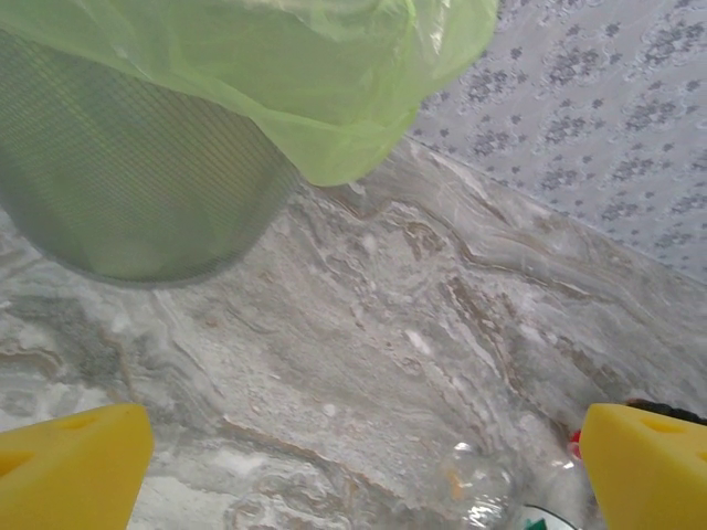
Quick one: pixel (405,304) or pixel (139,269), which is farther out from the camera?
pixel (405,304)
Which sits closer to the camera, pixel (591,160) or pixel (109,233), in this frame?
pixel (109,233)
I'd like the distance from the camera to pixel (523,118). In m, please. Leave out the unit.
0.513
Work out how far pixel (53,387) is from the camera's viewpoint. In m, please. Leave out the unit.
0.289
Is pixel (243,462) in excess of 0.6 metres from the lens? (yes/no)
No
In three-dimensional space, how far apart are pixel (591,160) and pixel (405,304), in m? Leave out the unit.
0.324
